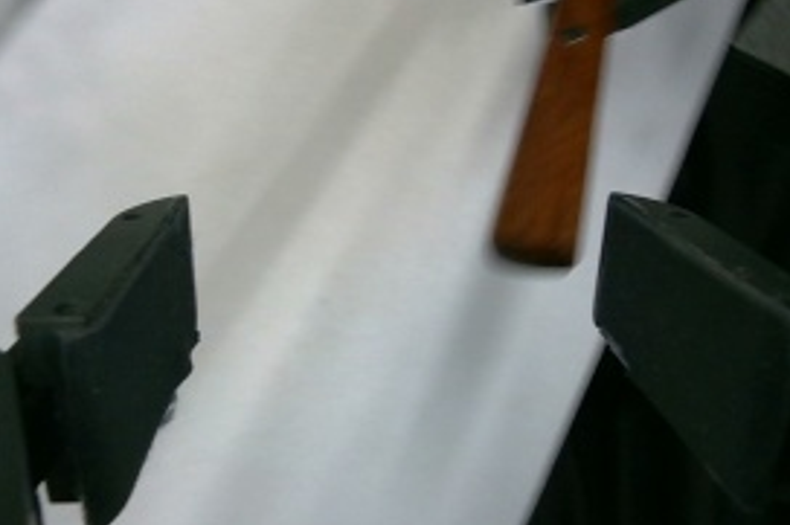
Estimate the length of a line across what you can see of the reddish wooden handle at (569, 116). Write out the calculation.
Real size ≈ 1.3 cm
Endpoints: (529, 109), (592, 120)
Size in pixels = √((592 - 529)² + (120 - 109)²) = 64 px
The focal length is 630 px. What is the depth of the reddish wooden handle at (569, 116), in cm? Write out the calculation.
Distance from the camera = focal length · real size / size in pixels = 630 · 1.3 / 64 = 12.8 cm
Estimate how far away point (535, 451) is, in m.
0.199
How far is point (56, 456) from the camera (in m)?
0.068
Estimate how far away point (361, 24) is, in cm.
22.2
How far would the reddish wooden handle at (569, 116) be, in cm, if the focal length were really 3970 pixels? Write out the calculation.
Distance from the camera = focal length · real size / size in pixels = 3970 · 1.3 / 64 = 80.6 cm
